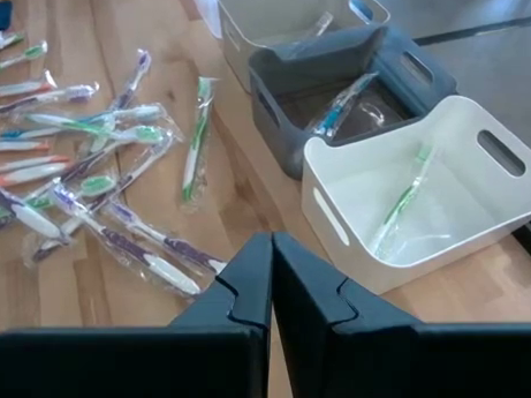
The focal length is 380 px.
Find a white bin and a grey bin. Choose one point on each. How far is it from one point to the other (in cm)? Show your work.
White bin: at (476, 201), depth: about 38.9 cm
Grey bin: at (296, 84), depth: about 47.4 cm
Difference in the image plane: about 22.8 cm
Depth difference = 47.4 - 38.9 = 8.5 cm
Distance = sqrt(difference in the image plane^2 + depth difference^2) = sqrt(22.8^2 + 8.5^2) = 24.3 cm
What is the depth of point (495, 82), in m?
1.83
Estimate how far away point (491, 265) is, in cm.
35.2
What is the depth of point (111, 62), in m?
0.53
